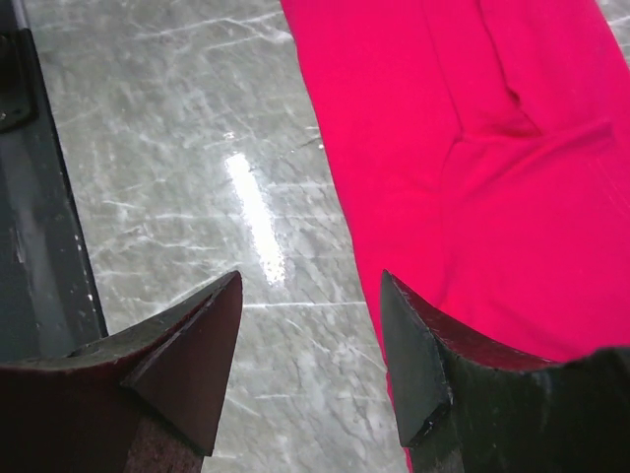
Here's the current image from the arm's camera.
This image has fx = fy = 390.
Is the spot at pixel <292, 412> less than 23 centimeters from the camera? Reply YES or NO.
NO

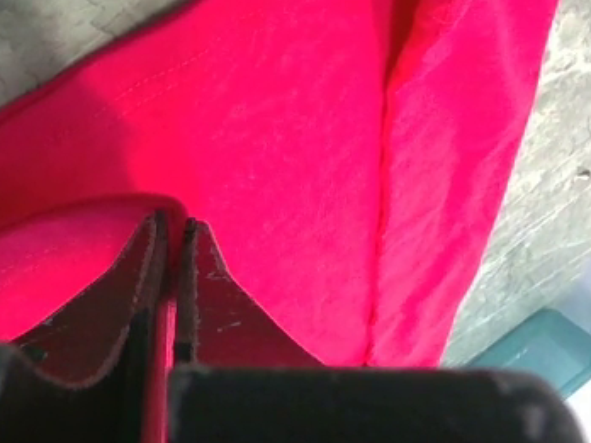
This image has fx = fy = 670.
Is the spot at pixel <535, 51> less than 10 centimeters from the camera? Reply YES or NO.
NO

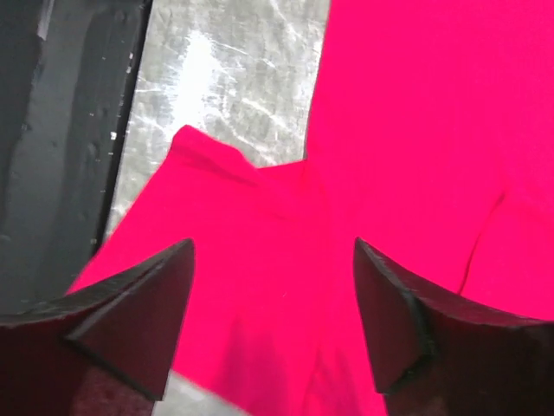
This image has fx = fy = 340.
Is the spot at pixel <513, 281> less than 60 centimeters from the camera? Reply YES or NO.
YES

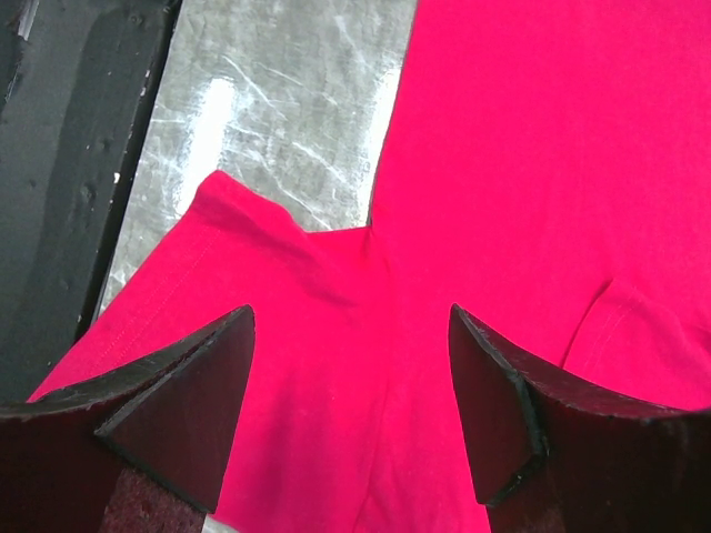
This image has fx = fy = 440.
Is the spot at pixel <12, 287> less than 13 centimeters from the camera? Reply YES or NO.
NO

